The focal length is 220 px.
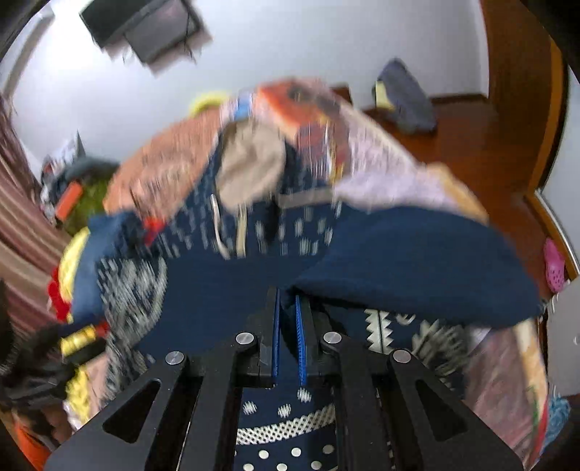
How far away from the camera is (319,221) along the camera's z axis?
7.94 inches

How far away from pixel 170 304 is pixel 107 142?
1680mm

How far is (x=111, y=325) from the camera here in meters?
0.259

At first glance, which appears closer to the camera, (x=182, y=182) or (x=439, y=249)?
(x=439, y=249)

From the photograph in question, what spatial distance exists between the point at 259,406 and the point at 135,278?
25.7cm

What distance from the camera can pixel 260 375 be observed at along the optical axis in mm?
61

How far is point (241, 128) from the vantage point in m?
0.424

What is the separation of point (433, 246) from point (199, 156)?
21.38 inches

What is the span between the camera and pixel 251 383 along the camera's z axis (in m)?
0.061

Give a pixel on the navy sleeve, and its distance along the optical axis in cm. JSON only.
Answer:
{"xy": [417, 261], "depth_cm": 10.8}

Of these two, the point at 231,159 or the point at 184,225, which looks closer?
the point at 184,225

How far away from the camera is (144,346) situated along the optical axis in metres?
0.220

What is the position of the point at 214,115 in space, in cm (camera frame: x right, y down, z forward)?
(-20.4, -37.3, 57.7)

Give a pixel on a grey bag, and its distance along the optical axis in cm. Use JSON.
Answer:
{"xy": [406, 98], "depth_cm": 90.7}

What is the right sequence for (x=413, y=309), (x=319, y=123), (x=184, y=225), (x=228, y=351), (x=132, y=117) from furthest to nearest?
(x=132, y=117) → (x=319, y=123) → (x=184, y=225) → (x=413, y=309) → (x=228, y=351)

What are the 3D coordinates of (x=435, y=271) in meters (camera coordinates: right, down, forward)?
(0.084, 0.017, 0.102)

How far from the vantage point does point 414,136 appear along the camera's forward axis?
1.004m

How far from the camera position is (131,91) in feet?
3.050

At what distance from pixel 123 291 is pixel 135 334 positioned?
0.076m
